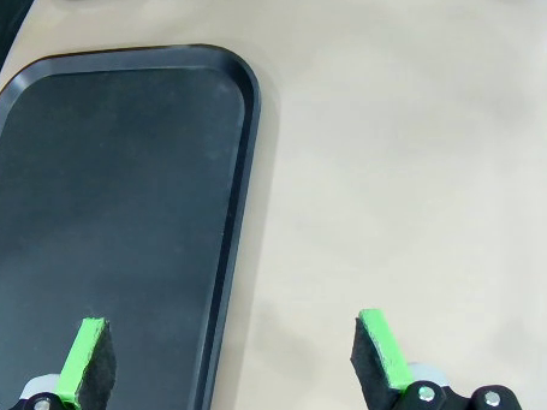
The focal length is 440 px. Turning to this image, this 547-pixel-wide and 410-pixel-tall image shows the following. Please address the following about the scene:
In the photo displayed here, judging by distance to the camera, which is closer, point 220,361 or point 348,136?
point 220,361

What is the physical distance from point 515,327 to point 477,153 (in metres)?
0.121

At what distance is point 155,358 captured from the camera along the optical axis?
0.900ft

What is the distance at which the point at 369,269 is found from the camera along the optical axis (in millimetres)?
274

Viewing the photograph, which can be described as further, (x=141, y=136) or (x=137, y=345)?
(x=141, y=136)

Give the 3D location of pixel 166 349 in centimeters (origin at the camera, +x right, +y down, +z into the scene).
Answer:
(-7.1, 9.7, 27.5)

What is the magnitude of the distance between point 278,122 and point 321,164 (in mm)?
46

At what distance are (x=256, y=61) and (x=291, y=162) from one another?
0.304ft

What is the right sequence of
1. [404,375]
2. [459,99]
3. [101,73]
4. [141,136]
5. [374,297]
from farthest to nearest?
[101,73], [141,136], [459,99], [374,297], [404,375]

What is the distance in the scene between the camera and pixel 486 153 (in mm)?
283

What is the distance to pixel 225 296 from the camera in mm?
272

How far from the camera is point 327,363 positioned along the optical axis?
26.1cm

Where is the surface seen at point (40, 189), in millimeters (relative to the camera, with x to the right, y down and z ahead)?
(-195, -13, 330)

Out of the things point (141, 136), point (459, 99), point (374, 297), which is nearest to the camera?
point (374, 297)

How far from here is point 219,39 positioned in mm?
346

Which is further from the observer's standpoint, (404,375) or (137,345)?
(137,345)

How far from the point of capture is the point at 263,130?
31.4 centimetres

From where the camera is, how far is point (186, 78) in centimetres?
33.5

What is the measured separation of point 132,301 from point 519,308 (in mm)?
264

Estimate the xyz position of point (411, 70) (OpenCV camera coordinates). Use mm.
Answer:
(106, -101, 309)

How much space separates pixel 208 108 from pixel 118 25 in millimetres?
146

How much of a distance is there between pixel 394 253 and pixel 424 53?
0.158 meters

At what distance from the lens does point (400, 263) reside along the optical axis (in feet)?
0.891
